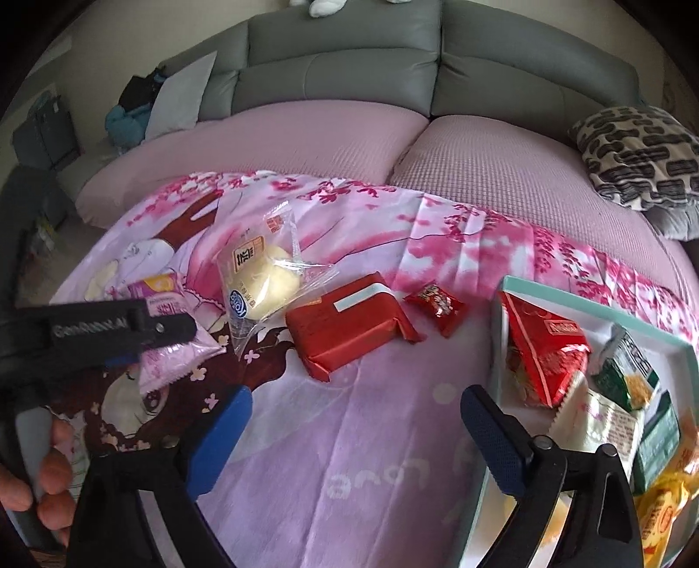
- range to point (547, 217) (centimetres): 27
- range delta point (532, 210) minus point (220, 504) (centimetres): 16
- point (427, 411) range from camera (centimetres): 14
- distance from camera to point (501, 219) (centimetres): 25
- d(point (189, 128), point (547, 217)) (centimetres): 124
- point (491, 509) depth from viewpoint (centimetres): 10
- point (189, 128) depth (from camera) (centimetres): 77
